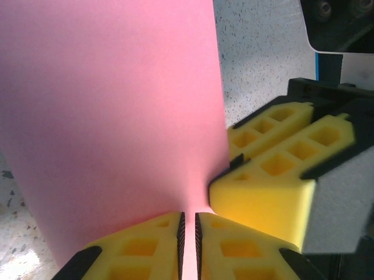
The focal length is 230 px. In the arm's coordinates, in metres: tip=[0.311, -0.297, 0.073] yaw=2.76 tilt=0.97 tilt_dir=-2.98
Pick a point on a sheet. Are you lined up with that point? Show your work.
Sheet: pixel (117, 117)
Spot straight below the gripper: (185, 221)
Offset right in the image ≈ -0.029 m
Offset up in the image ≈ 0.041 m
Image right, in the arm's axes = (cos(yaw), sin(yaw)) = (cos(2.76), sin(2.76)) = (-0.928, 0.372)
Image up, in the arm's axes = (-sin(yaw), cos(yaw)) = (-0.372, -0.928)
Move = offset right * image right + offset up * image up = -0.029 * (-0.928, 0.372) + 0.041 * (-0.372, -0.928) = (0.012, -0.049) m
New position = tip + move = (0.311, -0.297) + (0.012, -0.049) = (0.323, -0.346) m
Distance to move = sqrt(0.012^2 + (-0.049)^2) = 0.050 m
Lined up (within 0.02 m)? 0.050 >= 0.02, so no
